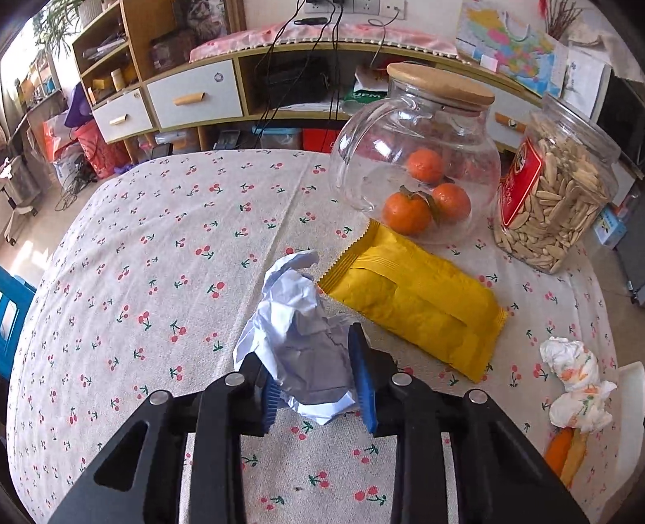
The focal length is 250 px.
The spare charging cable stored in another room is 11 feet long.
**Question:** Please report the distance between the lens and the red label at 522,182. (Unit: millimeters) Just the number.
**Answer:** 158

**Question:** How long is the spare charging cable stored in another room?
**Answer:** The spare charging cable is 11 feet long.

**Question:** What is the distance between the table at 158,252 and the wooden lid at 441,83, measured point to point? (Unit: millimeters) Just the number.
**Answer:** 266

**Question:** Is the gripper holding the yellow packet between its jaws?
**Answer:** No, the yellow packet is lying beyond the gripper's jaws.

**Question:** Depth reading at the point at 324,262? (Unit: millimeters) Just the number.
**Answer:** 192

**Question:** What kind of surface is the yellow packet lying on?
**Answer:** It is lying on a table covered with a cloth.

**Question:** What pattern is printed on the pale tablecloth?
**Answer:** It has a scattered pattern of small red cherries with green details.

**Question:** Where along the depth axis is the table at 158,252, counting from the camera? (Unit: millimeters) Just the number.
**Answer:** 202

